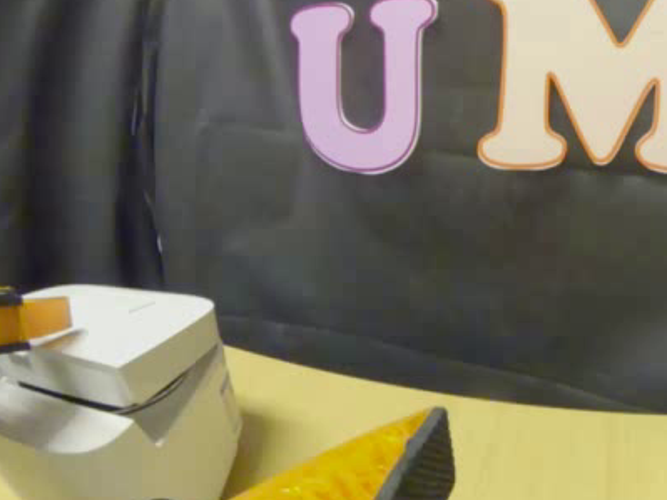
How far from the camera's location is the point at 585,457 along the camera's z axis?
525 millimetres

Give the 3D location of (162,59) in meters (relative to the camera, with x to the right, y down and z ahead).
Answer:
(-0.366, -0.373, 0.941)

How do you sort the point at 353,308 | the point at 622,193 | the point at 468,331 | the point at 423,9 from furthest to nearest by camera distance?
the point at 353,308
the point at 468,331
the point at 423,9
the point at 622,193

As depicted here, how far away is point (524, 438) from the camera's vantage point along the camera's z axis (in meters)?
0.58

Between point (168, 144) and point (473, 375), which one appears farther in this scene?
point (168, 144)

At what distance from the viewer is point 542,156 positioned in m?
0.69

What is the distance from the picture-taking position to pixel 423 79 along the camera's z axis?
76.5 centimetres

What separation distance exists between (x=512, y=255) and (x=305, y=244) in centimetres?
37.1

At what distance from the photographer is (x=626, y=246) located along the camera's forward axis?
669 millimetres

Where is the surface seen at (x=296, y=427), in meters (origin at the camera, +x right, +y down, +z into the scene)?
(-0.067, 0.250, 0.663)

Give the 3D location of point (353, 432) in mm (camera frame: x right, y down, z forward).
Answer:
(6, 252, 643)

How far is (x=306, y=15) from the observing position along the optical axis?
2.833 ft

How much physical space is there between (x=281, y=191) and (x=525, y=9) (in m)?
0.53

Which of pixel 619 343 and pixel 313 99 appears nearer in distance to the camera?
pixel 619 343

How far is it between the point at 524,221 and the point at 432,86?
0.27 m

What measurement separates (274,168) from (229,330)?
14.56 inches

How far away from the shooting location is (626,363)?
71.6 centimetres

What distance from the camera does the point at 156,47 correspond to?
0.95 m

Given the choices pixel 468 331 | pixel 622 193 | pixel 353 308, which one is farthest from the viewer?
pixel 353 308

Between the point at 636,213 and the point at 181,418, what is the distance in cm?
63.6

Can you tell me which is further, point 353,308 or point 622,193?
point 353,308

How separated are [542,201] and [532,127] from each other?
121 mm

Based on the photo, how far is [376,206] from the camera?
867 mm
